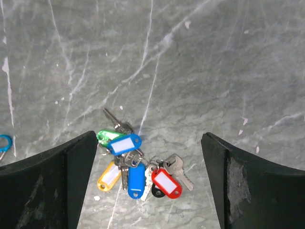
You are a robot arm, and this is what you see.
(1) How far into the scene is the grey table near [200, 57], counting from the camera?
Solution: I'd estimate 24.6 cm.
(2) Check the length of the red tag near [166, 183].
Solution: 4.8 cm end to end.
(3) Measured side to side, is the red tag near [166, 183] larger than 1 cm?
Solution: Yes
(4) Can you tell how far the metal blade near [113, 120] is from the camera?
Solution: Maybe 25.3 cm.
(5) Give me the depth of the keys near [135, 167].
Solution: It's roughly 25.1 cm from the lens.
